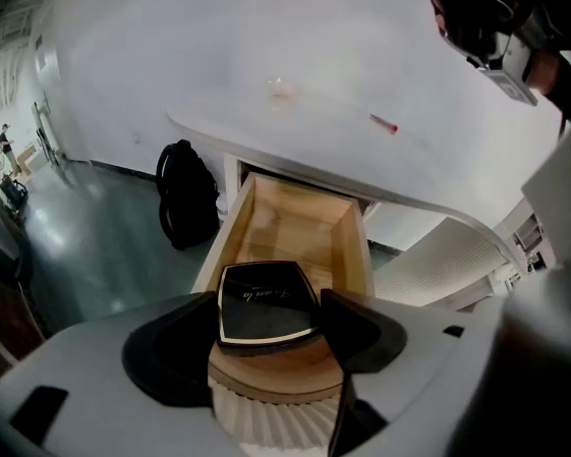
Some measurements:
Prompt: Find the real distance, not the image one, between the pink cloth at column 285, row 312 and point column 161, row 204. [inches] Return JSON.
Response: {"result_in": null}

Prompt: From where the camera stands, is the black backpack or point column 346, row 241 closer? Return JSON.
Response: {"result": "point column 346, row 241"}

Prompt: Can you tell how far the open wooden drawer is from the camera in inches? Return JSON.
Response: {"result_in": 13.8}

